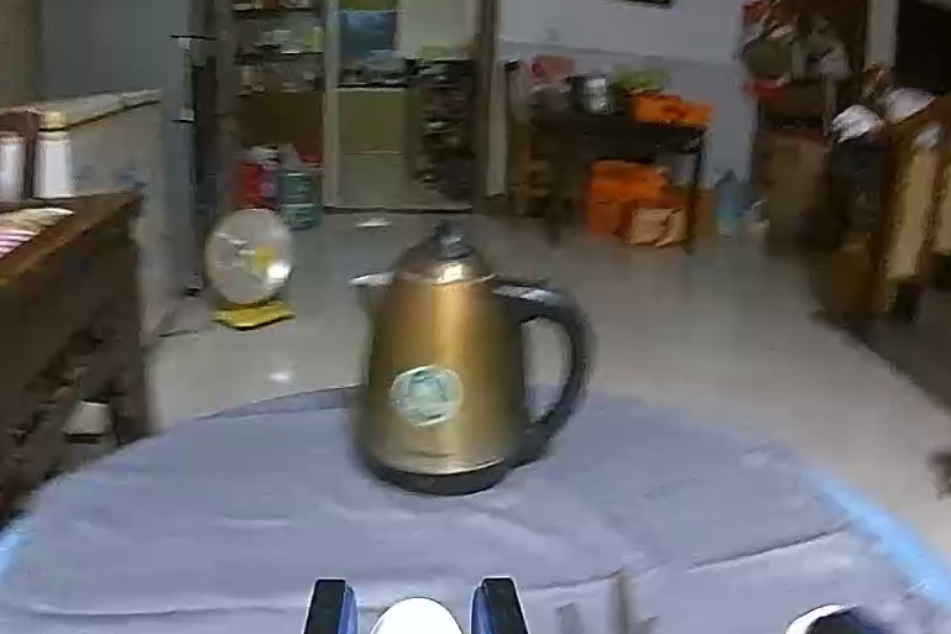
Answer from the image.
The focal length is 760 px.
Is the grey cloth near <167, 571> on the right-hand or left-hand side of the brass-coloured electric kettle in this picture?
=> left
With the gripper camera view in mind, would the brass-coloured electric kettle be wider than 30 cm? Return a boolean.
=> false
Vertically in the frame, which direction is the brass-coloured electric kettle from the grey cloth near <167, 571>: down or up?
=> up
